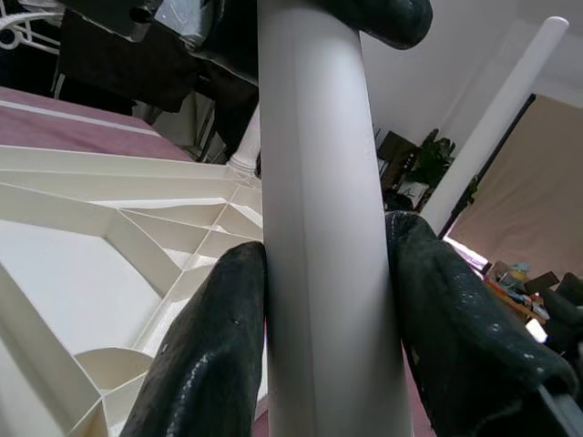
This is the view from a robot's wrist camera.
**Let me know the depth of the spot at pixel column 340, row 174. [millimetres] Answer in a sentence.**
From the lens, the spot at pixel column 340, row 174 is about 87 millimetres away.

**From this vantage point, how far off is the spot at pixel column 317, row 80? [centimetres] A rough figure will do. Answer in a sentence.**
Measured from the camera, the spot at pixel column 317, row 80 is 9 centimetres away.

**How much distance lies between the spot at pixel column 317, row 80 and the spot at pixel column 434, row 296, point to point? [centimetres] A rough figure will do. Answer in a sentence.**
distance from the spot at pixel column 317, row 80 to the spot at pixel column 434, row 296 is roughly 6 centimetres

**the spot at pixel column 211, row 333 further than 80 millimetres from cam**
no

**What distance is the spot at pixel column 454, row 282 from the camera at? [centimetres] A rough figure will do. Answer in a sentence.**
From the lens, the spot at pixel column 454, row 282 is about 6 centimetres away.

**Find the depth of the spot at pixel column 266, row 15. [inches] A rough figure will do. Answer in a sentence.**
In camera coordinates, the spot at pixel column 266, row 15 has a depth of 4 inches.

